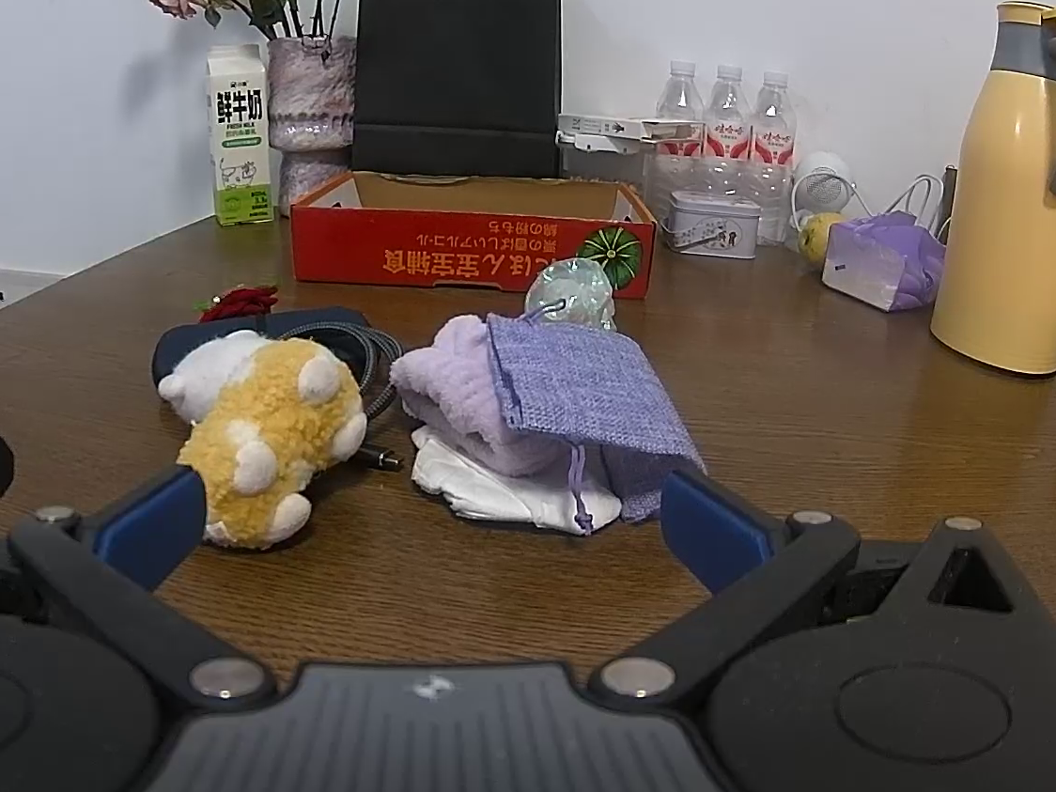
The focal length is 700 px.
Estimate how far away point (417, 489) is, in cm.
33.4
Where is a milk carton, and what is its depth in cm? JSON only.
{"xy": [233, 69], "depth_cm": 83.1}
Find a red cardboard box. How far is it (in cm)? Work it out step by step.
Location: (368, 225)
Edges: (290, 222), (654, 242)
Size in pixels = √((654 - 290)² + (242 - 222)²) = 365 px
Real size ≈ 32.7 cm
Depth = focal length × real size / size in pixels = 700 × 32.7 / 365 = 62.7 cm
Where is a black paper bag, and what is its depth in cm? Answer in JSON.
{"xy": [458, 52], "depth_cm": 80.5}
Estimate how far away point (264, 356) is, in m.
0.311
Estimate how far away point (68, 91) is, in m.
1.082
